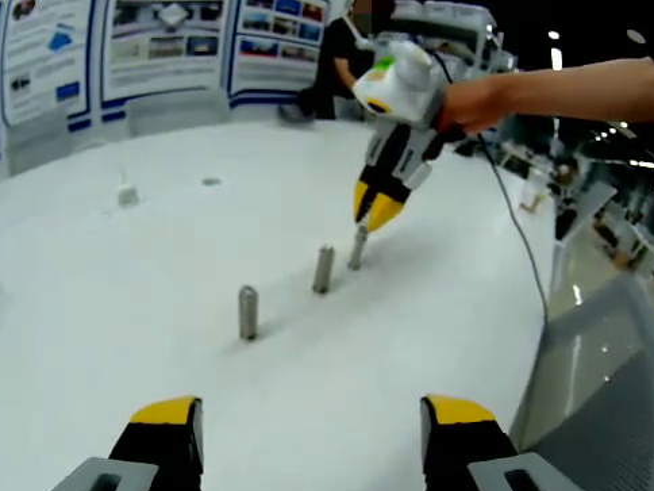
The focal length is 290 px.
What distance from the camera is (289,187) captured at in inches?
21.54

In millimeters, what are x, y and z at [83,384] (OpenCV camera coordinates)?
(-205, 114, 154)

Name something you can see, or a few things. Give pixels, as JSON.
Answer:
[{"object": "posters", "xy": [168, 22]}]

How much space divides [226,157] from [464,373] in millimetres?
667

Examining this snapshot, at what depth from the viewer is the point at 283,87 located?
7.667 feet

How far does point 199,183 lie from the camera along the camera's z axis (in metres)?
0.508

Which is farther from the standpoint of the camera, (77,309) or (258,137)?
(258,137)

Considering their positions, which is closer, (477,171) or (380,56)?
(477,171)

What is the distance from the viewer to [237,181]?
21.02 inches

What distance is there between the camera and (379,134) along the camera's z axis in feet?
1.010

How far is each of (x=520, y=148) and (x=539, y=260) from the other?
5813mm

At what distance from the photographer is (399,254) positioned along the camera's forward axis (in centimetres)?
40.6

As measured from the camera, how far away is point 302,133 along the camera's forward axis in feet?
3.357

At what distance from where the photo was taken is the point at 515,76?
0.232 m

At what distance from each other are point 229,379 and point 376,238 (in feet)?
0.989

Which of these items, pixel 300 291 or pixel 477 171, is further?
pixel 477 171

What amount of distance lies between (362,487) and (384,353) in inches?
5.10

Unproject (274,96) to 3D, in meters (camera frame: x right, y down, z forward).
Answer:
(-0.448, -1.361, 2.337)
